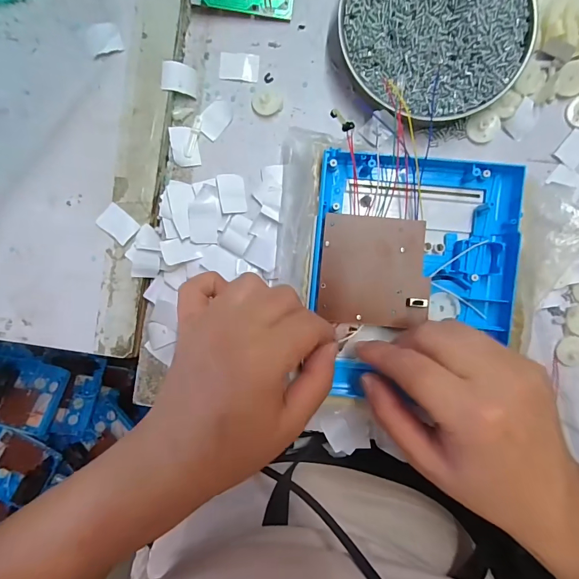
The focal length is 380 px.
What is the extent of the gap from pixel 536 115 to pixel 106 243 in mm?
337

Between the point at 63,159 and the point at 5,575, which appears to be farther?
the point at 63,159

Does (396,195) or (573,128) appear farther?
(573,128)

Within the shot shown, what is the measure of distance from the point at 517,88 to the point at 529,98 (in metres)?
0.012

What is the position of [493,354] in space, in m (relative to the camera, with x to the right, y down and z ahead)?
(0.107, 0.034, 0.196)

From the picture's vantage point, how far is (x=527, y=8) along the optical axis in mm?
263

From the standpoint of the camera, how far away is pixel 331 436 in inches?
11.54

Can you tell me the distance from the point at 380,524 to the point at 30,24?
0.469 m

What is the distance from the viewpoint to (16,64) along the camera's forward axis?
0.278 m

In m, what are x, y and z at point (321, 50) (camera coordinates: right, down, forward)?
(0.024, -0.182, 0.287)

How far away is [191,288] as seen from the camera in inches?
8.98

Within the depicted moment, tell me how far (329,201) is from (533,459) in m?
0.184

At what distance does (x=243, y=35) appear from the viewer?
0.287 metres

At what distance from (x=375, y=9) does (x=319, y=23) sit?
43 mm

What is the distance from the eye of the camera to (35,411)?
768 millimetres

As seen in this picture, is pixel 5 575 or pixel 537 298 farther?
pixel 537 298

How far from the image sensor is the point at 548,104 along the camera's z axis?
0.287m

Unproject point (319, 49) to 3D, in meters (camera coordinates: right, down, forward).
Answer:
(0.023, -0.183, 0.287)

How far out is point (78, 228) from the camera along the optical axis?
0.280 m

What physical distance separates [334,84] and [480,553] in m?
0.382

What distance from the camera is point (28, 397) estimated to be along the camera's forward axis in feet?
2.553
